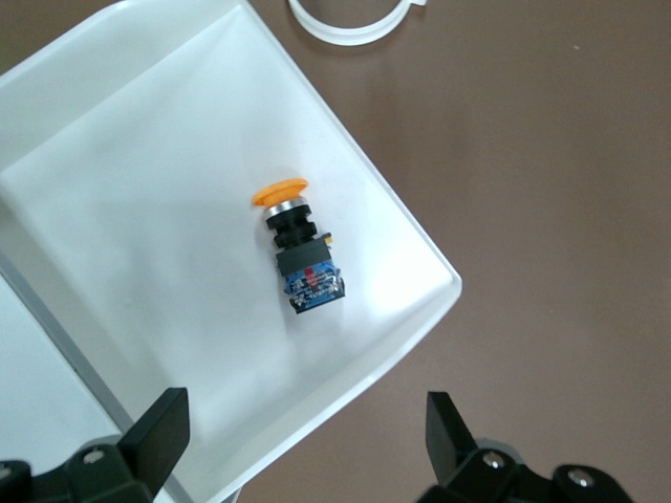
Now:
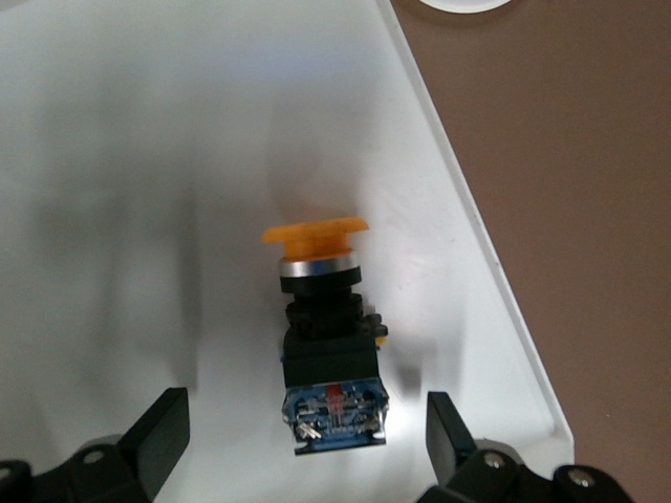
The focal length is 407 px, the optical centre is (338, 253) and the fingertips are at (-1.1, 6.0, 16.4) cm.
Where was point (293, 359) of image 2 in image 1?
[282, 260]
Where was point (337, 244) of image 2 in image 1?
[292, 193]
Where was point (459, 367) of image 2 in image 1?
[383, 253]
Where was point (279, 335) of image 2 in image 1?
[274, 261]
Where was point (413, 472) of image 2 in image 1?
[367, 310]
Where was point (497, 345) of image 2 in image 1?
[402, 235]
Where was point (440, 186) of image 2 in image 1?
[347, 154]
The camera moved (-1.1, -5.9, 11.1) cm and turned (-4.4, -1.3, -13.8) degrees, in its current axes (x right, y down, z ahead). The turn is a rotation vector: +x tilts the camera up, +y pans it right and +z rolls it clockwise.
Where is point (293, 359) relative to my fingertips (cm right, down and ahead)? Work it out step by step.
Match in image 1: (282, 260)
Lens distortion: small
With the camera's turn undone = (282, 260) rotated by (4.4, 1.3, 13.8) degrees = (295, 217)
Shift in y = 217 - 359 = -142 px
Pixels from centre = 217 - 253 = -36 px
Depth = (focal length * move down - pixels from centre * move ahead) / shift = (407 * (-5.9) - (-36) * 11.1) / (-142) = (-2401.3 - (-399.6)) / (-142) = -2001.7 / (-142) = 14.1 cm
Right of the camera = (x - centre x) * depth / focal length = (293 - 338) * 14.1 / 407 = -1.6 cm
Down from the camera = (y - centre y) * depth / focal length = (359 - 253) * 14.1 / 407 = 3.7 cm
Offset = (right, down, depth) - fingertips = (-1.6, 3.7, 14.1) - (-1.1, 6.0, 16.4) = (-0.5, -2.3, -2.3) cm
If I closed now, would that point be between the fingertips? no
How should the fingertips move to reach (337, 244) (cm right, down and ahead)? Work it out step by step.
Match in image 1: (292, 193)
Lens distortion: small
With the camera's turn undone = (292, 193) rotated by (4.4, 1.3, 13.8) degrees = (320, 153)
Shift in y = 153 - 244 = -91 px
Pixels from centre = 153 - 253 = -100 px
Depth = (focal length * move down - pixels from centre * move ahead) / shift = (407 * (-5.9) - (-100) * 11.1) / (-91) = (-2401.3 - (-1110)) / (-91) = -1291.3 / (-91) = 14.2 cm
Right of the camera = (x - centre x) * depth / focal length = (337 - 338) * 14.2 / 407 = 0.0 cm
Down from the camera = (y - centre y) * depth / focal length = (244 - 253) * 14.2 / 407 = -0.3 cm
Offset = (right, down, depth) - fingertips = (0.0, -0.3, 14.2) - (-1.1, 6.0, 16.4) = (1.1, -6.3, -2.2) cm
If I closed now, would that point be between the fingertips? no
